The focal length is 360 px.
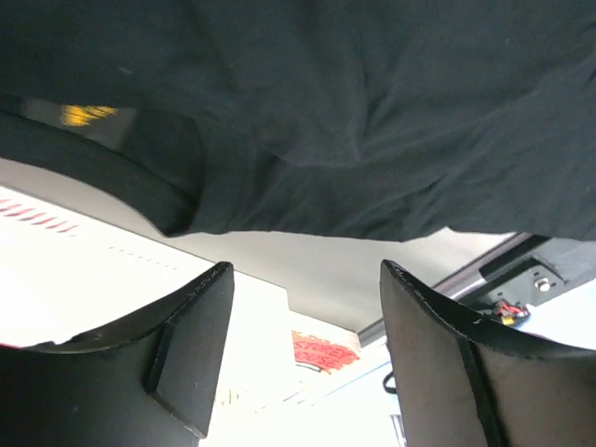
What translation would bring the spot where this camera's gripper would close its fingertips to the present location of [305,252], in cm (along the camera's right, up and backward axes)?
(0.2, -0.4, -14.6)

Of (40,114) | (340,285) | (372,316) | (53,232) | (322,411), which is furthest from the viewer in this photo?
(322,411)

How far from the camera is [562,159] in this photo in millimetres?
253

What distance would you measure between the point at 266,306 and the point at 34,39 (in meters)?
0.228

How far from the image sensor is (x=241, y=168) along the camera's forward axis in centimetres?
21.6

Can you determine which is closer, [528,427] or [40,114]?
[528,427]

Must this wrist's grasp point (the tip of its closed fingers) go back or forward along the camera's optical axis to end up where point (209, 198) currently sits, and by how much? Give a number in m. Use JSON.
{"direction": "forward", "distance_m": 0.072}

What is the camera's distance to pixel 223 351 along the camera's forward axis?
13.3 centimetres

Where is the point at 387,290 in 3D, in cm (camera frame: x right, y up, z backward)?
(3.2, -2.5, -13.5)

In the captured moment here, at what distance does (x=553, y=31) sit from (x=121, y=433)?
0.796 ft

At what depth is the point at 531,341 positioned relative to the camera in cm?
7.0

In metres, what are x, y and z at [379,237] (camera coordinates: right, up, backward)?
(0.059, -0.010, -0.279)

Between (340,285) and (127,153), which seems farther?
(340,285)

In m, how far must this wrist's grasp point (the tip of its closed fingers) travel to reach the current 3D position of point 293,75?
0.085

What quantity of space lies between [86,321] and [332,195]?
0.165 m

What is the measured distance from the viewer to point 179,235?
0.768ft

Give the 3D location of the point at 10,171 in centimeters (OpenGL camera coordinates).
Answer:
(-16.6, 3.0, -20.5)

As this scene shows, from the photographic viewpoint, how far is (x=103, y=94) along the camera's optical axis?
6.72 inches

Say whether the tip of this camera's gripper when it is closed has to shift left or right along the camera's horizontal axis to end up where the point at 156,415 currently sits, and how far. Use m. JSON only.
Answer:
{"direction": "left", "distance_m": 0.032}

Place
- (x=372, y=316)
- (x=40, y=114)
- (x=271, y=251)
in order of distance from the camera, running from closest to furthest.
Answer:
(x=40, y=114), (x=271, y=251), (x=372, y=316)

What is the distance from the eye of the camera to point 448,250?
32.2 cm

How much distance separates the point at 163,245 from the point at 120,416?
0.211 m

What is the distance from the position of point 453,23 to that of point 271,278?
0.226m

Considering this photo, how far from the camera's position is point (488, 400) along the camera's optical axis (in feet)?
0.197

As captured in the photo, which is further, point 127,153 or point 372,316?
point 372,316

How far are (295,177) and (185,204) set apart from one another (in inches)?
2.82

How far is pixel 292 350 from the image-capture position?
0.296 m
